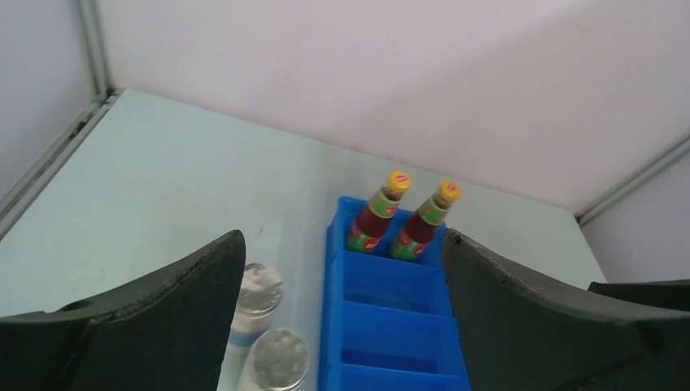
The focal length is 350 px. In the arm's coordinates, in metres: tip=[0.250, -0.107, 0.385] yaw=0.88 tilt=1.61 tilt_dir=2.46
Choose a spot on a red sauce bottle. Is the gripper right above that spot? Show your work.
Red sauce bottle: pixel (367, 228)
Where the gripper would land: (261, 380)
Error right in the image ≈ 0.129 m
Error up in the image ≈ 0.231 m
Image right, in the arm's axes = (cos(yaw), sin(yaw)) = (cos(0.88), sin(0.88)) = (0.637, 0.771)
Image up, in the arm's axes = (-sin(yaw), cos(yaw)) = (-0.771, 0.637)
Move = error right * image right + error up * image up = 0.129 * (0.637, 0.771) + 0.231 * (-0.771, 0.637) = (-0.096, 0.247) m
New position = tip + move = (0.250, -0.107) + (-0.096, 0.247) = (0.154, 0.140) m
Distance to move = sqrt((-0.096)^2 + 0.247^2) = 0.265 m
Lined up (within 0.02 m)? 0.265 >= 0.02, so no
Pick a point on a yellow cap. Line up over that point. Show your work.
Yellow cap: pixel (399, 179)
Where the gripper would land: (261, 380)
Error right in the image ≈ 0.139 m
Error up in the image ≈ 0.248 m
Image right, in the arm's axes = (cos(yaw), sin(yaw)) = (cos(0.88), sin(0.88)) = (0.637, 0.771)
Image up, in the arm's axes = (-sin(yaw), cos(yaw)) = (-0.771, 0.637)
Move = error right * image right + error up * image up = 0.139 * (0.637, 0.771) + 0.248 * (-0.771, 0.637) = (-0.103, 0.265) m
New position = tip + move = (0.250, -0.107) + (-0.103, 0.265) = (0.147, 0.158) m
Distance to move = sqrt((-0.103)^2 + 0.265^2) = 0.284 m
Already lined up (within 0.02 m)? 0.284 >= 0.02, so no
